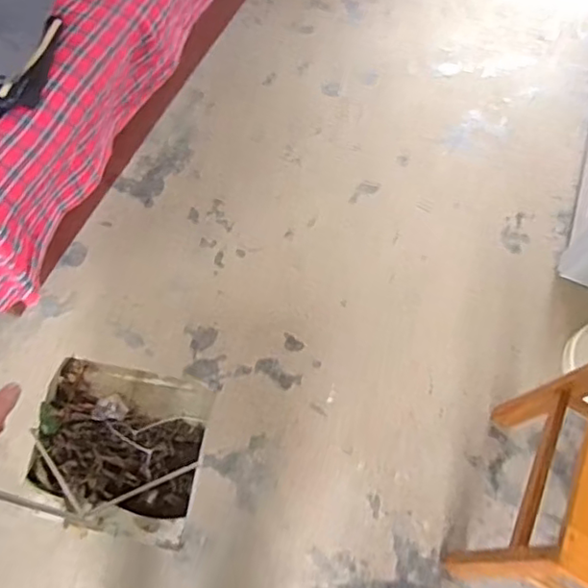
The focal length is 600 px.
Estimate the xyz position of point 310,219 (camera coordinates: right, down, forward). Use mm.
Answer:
(41, -219, 1700)

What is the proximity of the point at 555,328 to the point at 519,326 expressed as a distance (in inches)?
3.38

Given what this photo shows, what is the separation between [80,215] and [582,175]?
1.455m

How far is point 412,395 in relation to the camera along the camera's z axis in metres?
1.504

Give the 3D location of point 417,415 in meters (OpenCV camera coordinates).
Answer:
(0.270, 0.263, 1.483)

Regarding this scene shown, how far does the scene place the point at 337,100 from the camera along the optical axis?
1920 mm

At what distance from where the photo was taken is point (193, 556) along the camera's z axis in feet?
4.213

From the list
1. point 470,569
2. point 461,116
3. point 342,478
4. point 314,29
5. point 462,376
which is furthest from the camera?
point 314,29

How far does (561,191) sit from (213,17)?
119.4 centimetres

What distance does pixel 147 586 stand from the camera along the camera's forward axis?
1.245 meters

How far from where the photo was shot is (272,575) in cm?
130.1

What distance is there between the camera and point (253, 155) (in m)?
1.763

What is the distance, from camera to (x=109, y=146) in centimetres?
128.8

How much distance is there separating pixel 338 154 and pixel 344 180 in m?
0.096

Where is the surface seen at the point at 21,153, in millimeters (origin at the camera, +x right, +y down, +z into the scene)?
(-514, -266, 1047)

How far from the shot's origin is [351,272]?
163.4 centimetres

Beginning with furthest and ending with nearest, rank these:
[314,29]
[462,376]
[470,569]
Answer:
[314,29] → [462,376] → [470,569]

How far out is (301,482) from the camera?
137.7cm

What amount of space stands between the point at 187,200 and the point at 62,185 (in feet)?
1.695

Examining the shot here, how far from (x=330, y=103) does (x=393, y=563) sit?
1.285 metres

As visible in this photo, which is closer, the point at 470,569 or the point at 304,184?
the point at 470,569

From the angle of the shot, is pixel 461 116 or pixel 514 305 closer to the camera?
pixel 514 305
